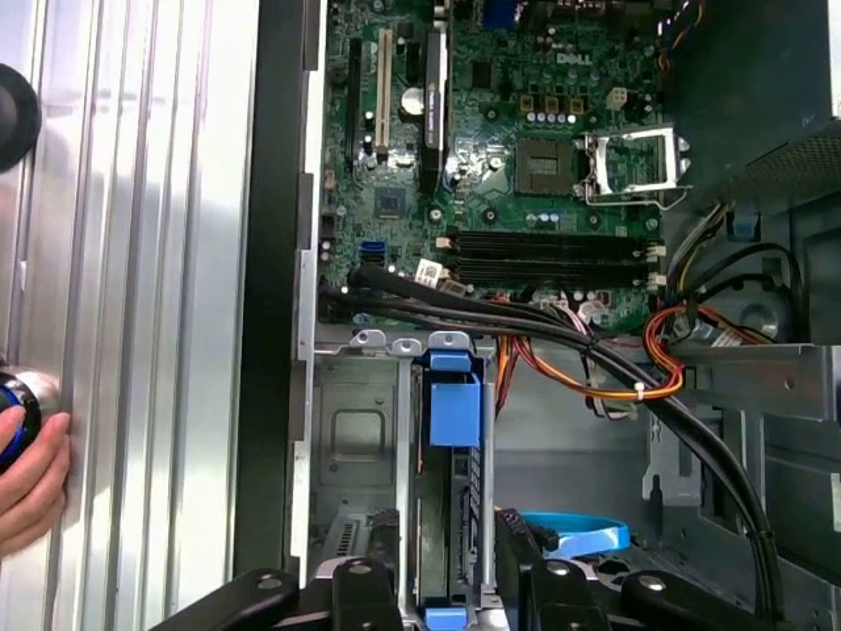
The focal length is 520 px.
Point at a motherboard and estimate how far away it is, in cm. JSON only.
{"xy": [465, 104], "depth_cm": 37.6}
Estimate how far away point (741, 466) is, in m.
0.255
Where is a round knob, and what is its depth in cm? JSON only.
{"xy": [21, 124], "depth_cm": 37.0}
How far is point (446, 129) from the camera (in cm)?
31.2
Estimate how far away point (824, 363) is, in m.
0.229
